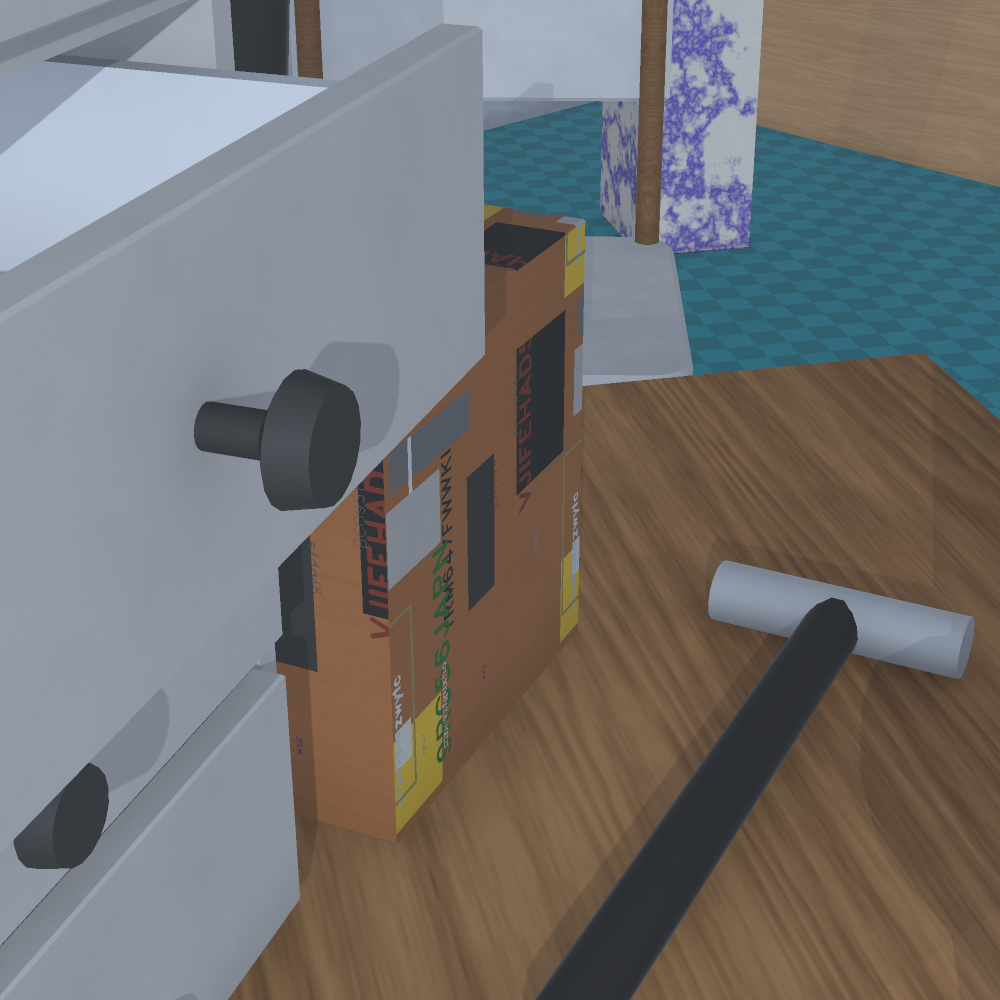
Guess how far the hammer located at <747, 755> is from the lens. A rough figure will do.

0.69m

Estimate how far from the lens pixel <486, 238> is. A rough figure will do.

0.70m

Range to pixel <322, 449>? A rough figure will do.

0.35m

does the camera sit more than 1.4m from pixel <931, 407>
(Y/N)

N

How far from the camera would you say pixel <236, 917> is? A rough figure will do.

0.58m

